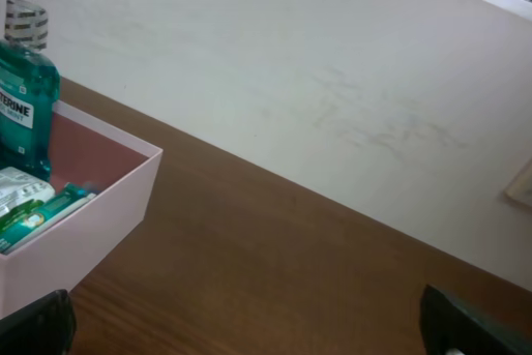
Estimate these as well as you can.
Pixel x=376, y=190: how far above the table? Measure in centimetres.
Approximately 5.3 cm
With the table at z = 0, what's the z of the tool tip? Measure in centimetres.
Approximately 17.2 cm
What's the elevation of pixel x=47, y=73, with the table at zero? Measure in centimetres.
Approximately 12.9 cm
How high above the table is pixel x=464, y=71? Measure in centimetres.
Approximately 28.0 cm
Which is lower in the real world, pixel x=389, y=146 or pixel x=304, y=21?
Pixel x=389, y=146
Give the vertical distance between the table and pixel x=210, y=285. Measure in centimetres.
Approximately 0.0 cm
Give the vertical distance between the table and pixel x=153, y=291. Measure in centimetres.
Approximately 0.0 cm
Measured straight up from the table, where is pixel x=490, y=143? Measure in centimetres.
Approximately 20.2 cm
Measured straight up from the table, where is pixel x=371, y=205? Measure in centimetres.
Approximately 2.2 cm
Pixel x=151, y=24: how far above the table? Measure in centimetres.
Approximately 15.6 cm
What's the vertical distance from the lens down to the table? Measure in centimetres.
Approximately 24.3 cm
